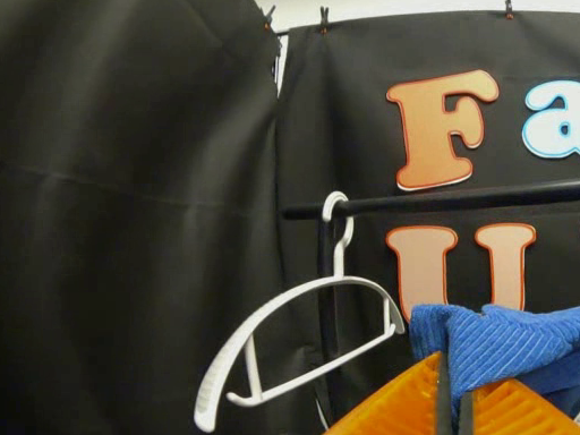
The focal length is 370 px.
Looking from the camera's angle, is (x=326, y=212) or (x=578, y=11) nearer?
(x=326, y=212)

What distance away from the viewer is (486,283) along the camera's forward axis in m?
0.660

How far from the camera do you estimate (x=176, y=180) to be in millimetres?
629

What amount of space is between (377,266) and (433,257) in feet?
0.422

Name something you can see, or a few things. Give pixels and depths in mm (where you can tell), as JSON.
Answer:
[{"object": "blue ribbed garment", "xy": [551, 346], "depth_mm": 104}, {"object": "empty white hanger", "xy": [290, 333]}]

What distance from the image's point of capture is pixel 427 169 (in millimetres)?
750

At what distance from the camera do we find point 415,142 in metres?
0.778

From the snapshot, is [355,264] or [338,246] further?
[355,264]

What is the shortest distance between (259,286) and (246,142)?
13.99 inches

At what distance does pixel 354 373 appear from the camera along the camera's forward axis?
0.826 m

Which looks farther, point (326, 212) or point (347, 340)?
point (347, 340)

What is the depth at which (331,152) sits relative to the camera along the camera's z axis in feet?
2.962

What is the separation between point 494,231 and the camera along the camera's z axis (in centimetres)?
65.7

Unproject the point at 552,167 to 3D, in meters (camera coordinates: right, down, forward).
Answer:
(0.547, -0.118, 0.610)

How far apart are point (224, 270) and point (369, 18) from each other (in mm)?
890

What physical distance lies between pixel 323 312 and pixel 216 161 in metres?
0.497

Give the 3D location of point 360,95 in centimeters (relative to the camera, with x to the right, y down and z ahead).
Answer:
(16.7, -35.5, 87.9)

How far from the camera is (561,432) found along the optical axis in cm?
6.3
